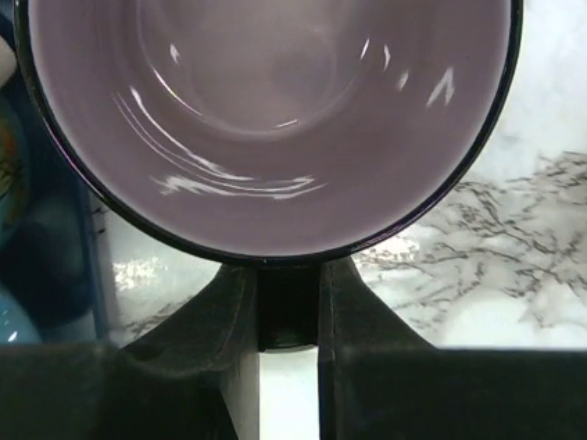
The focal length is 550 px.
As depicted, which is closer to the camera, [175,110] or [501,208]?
[175,110]

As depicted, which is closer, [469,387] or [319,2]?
[469,387]

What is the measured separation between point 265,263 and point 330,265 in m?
0.02

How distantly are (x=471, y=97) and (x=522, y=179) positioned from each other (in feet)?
0.40

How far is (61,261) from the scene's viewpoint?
0.19 meters

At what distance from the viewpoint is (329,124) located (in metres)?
0.12

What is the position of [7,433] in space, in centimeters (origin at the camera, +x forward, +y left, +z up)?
(3.3, 1.6, -1.2)

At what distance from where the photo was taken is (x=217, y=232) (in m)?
0.10

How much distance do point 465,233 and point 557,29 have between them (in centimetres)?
8.4

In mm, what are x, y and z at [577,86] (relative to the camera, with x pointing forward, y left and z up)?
(201, -110, 51)

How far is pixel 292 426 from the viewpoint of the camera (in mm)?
227

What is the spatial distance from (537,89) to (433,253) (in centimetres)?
7.4

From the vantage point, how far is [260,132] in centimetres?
12.3

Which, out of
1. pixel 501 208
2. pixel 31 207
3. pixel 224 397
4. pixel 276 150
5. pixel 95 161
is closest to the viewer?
pixel 224 397

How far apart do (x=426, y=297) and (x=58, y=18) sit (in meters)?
0.17

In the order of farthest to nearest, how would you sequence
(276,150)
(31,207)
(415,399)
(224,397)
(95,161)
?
(31,207)
(276,150)
(95,161)
(224,397)
(415,399)

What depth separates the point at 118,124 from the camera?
10.5cm

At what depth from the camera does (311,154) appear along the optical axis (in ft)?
0.38

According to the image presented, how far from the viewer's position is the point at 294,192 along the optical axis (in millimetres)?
110

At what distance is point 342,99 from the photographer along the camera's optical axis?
0.407 ft

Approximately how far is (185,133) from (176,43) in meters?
0.02

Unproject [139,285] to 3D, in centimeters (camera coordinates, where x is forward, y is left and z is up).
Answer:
(20.1, 5.5, -2.3)

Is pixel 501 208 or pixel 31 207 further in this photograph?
pixel 501 208
